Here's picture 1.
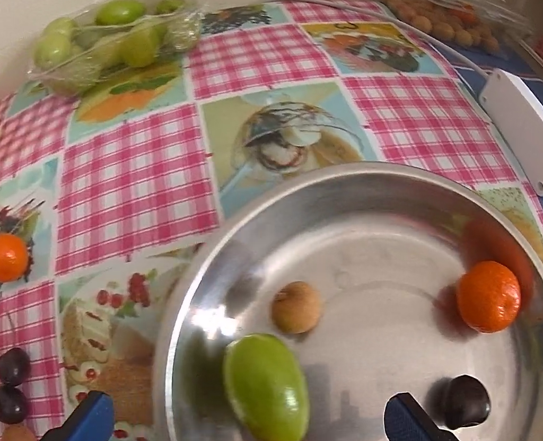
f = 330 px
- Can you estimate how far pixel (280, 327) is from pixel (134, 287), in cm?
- 9 centimetres
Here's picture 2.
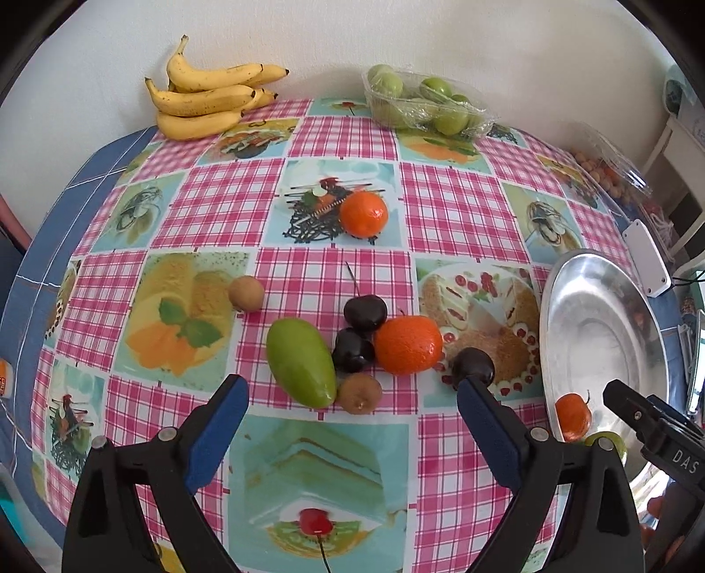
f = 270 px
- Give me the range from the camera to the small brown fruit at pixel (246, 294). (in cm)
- It's roughly 17 centimetres from the lens.
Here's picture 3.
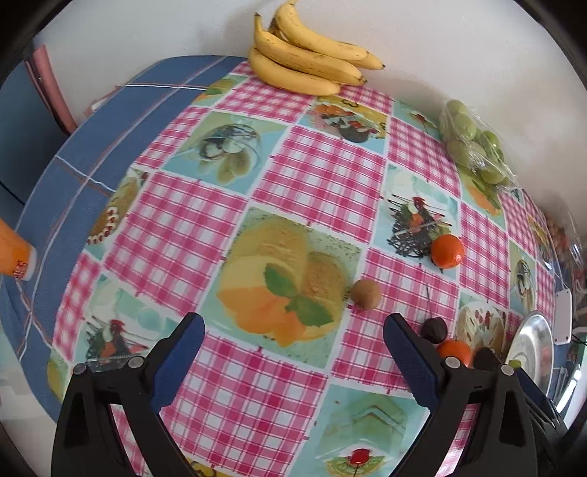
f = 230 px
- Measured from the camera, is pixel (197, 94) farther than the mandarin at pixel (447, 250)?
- yes
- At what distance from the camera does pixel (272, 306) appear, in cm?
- About 18 centimetres from the camera.
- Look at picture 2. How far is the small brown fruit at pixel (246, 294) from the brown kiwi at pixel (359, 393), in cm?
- About 10 centimetres, straight-line.
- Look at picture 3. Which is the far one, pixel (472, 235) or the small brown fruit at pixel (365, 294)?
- The farther one is pixel (472, 235).
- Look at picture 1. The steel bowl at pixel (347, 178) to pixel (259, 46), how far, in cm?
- They're about 21 centimetres apart.
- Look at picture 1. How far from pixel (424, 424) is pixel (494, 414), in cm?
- Around 12 centimetres.
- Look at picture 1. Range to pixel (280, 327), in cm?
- Depth: 16 centimetres.
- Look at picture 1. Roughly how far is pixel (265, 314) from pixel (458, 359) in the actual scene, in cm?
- Just about 12 centimetres.
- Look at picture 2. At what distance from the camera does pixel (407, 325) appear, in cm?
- Pixel (407, 325) sits about 15 centimetres away.
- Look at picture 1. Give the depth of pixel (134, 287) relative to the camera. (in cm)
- It's 19 centimetres away.
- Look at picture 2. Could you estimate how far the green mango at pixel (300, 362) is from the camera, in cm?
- I'd say 14 centimetres.
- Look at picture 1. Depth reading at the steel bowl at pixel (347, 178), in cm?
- Close to 18 centimetres.
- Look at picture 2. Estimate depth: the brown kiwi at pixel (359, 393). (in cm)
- It's 14 centimetres away.
